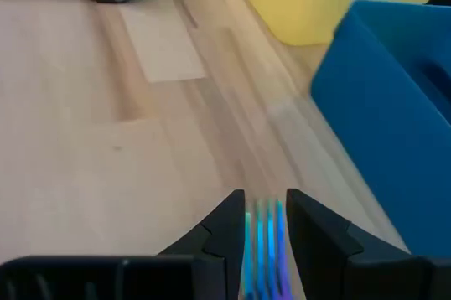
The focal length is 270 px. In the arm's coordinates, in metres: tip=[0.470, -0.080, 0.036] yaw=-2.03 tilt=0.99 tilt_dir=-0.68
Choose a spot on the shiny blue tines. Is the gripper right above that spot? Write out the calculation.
Shiny blue tines: pixel (266, 219)
Where the gripper would land: (238, 229)
Gap right in the image ≈ 0.016 m
Gap up in the image ≈ 0.007 m
Image right, in the arm's axes = (cos(yaw), sin(yaw)) = (cos(-2.03), sin(-2.03)) = (-0.443, -0.896)
Image up, in the arm's axes = (-sin(yaw), cos(yaw)) = (0.896, -0.443)
Move = gap right * image right + gap up * image up = 0.016 * (-0.443, -0.896) + 0.007 * (0.896, -0.443) = (-0.001, -0.017) m
Target = tip + move = (0.470, -0.080) + (-0.001, -0.017) = (0.469, -0.097) m
Distance to move = sqrt((-0.001)^2 + (-0.017)^2) = 0.017 m
Lined up (within 0.02 m)? 0.017 < 0.02, so yes
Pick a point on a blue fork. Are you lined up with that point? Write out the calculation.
Blue fork: pixel (266, 239)
Where the gripper would land: (238, 229)
Gap right in the image ≈ 0.015 m
Gap up in the image ≈ -0.005 m
Image right, in the arm's axes = (cos(yaw), sin(yaw)) = (cos(-2.03), sin(-2.03)) = (-0.443, -0.896)
Image up, in the arm's axes = (-sin(yaw), cos(yaw)) = (0.896, -0.443)
Move = gap right * image right + gap up * image up = 0.015 * (-0.443, -0.896) + (-0.005) * (0.896, -0.443) = (-0.011, -0.011) m
Target = tip + move = (0.470, -0.080) + (-0.011, -0.011) = (0.459, -0.091) m
Distance to move = sqrt((-0.011)^2 + (-0.011)^2) = 0.016 m
Lined up (within 0.02 m)? 0.016 < 0.02, so yes
